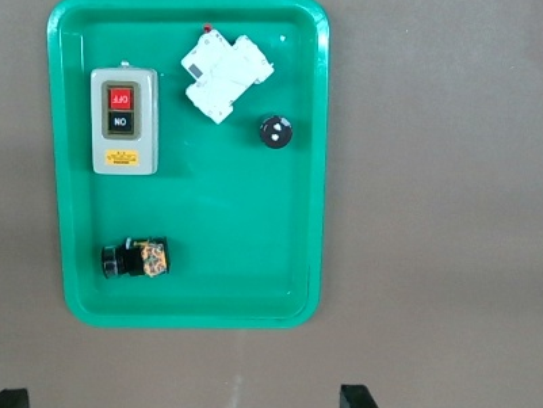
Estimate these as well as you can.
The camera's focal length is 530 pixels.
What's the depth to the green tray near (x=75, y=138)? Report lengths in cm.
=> 49.0
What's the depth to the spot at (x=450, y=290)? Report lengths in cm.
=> 58.2
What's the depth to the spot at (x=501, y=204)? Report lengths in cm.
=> 56.3
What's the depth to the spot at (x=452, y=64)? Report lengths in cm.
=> 52.5
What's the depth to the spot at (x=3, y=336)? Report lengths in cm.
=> 55.6
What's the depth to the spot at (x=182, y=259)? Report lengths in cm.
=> 55.1
